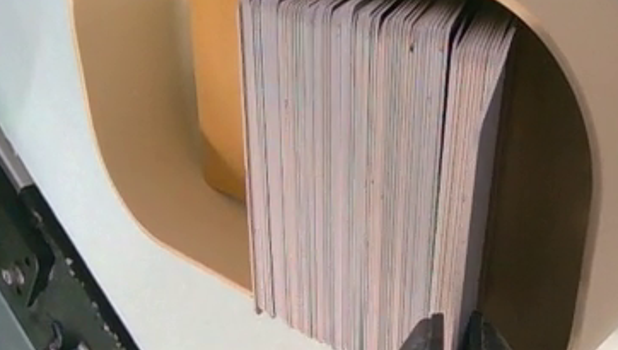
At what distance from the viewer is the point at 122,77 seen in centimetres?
26.7

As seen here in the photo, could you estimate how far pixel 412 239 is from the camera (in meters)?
0.152

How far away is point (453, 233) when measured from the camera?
14.3 cm

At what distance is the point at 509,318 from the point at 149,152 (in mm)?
149

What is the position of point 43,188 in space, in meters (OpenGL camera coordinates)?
(-0.142, -0.009, -0.442)

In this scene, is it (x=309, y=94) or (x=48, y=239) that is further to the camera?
(x=48, y=239)

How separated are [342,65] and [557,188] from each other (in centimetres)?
6.0

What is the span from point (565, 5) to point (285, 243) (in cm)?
8.6

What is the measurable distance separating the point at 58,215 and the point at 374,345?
30.7 cm

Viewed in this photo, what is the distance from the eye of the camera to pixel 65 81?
0.377 m

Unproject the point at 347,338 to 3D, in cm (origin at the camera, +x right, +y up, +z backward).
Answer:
(1.0, -4.0, -17.8)

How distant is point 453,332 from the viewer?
147 millimetres

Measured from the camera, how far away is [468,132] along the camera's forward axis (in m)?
0.134

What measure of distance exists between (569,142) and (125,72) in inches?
6.28

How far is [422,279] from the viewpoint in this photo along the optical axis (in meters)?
0.153

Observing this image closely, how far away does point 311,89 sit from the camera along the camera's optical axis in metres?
0.161

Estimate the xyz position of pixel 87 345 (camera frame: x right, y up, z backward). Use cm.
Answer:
(-12.9, -10.3, -46.7)

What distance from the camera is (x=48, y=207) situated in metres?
0.453

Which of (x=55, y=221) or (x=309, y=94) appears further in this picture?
(x=55, y=221)

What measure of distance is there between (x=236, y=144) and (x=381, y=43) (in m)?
0.125
